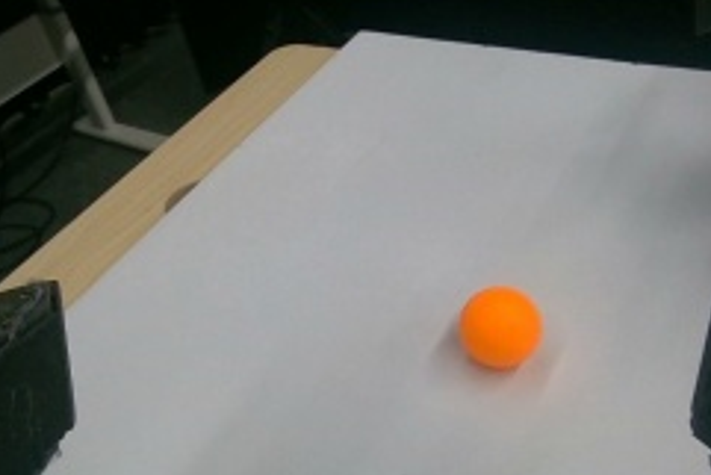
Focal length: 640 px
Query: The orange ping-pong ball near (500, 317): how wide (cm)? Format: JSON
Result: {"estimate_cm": 3.9}
